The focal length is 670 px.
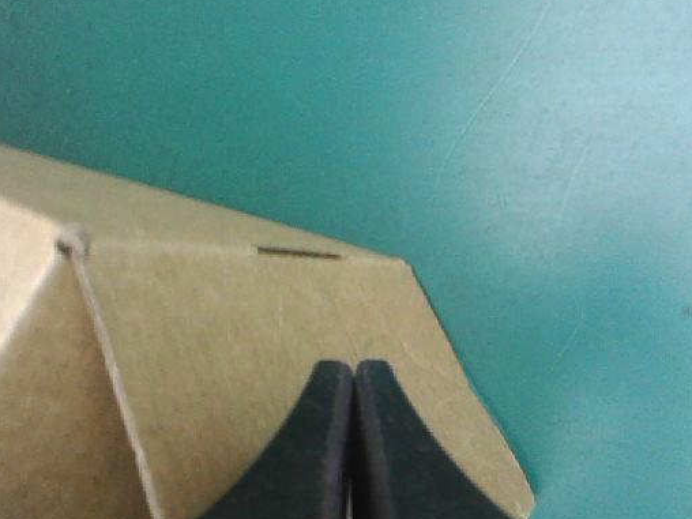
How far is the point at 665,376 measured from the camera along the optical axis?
243mm

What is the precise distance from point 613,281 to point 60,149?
269 millimetres

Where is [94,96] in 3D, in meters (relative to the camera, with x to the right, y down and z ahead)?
(-0.125, -0.081, 0.333)

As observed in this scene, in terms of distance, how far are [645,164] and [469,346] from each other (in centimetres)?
9.4

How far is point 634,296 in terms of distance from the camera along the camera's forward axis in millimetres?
245

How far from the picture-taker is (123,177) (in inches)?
12.94

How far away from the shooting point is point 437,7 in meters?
0.27

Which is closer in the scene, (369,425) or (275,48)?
(369,425)

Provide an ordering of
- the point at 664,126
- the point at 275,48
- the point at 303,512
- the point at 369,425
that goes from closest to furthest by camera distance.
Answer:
the point at 303,512, the point at 369,425, the point at 664,126, the point at 275,48

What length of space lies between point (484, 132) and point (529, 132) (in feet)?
0.06

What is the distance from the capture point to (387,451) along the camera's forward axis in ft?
0.29

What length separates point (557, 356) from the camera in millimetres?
257

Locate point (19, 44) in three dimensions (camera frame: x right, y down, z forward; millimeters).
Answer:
(-171, -113, 351)

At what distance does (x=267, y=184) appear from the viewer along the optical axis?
30.0cm

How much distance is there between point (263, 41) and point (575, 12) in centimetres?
13.2

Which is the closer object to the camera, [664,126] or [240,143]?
[664,126]

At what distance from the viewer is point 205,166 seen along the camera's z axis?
31.2 cm

